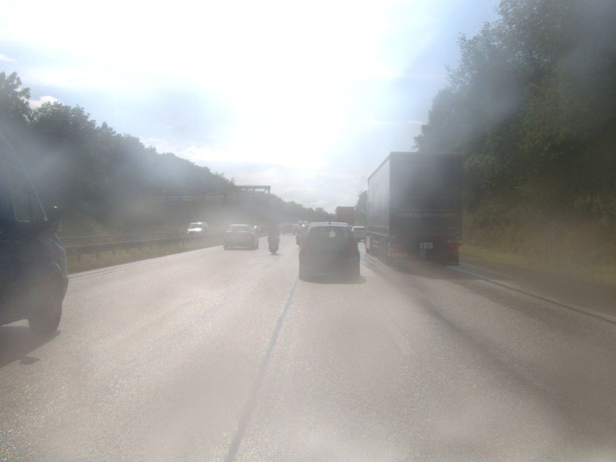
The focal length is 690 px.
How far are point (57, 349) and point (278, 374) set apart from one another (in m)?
3.10

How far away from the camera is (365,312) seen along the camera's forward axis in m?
12.2

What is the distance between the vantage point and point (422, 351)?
27.6 ft

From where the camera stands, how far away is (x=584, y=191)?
35.4 meters

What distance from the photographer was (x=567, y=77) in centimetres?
3124

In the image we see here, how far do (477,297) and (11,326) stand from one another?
9746mm

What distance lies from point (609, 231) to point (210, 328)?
22917 millimetres

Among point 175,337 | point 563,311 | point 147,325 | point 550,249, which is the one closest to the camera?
point 175,337

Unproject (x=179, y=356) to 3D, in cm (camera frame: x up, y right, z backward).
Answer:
(-139, -149, -805)

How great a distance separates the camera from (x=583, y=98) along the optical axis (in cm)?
3061

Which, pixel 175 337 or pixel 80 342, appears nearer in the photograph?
pixel 80 342

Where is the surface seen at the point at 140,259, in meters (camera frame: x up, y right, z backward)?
(-1.13, -6.92, -28.78)

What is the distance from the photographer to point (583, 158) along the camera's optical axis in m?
37.3

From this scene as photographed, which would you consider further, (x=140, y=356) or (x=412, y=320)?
(x=412, y=320)

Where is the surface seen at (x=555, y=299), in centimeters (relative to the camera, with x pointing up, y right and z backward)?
(-140, 532, -1460)

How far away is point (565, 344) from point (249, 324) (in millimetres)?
4664

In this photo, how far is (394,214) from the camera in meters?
23.7

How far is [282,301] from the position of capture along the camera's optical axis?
45.7 feet

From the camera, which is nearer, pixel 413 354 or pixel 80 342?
pixel 413 354

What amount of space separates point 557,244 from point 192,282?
2015 centimetres

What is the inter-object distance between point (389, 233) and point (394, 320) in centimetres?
1266

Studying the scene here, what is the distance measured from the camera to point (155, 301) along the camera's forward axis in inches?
534

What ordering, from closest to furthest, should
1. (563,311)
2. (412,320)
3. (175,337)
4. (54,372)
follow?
(54,372) < (175,337) < (412,320) < (563,311)
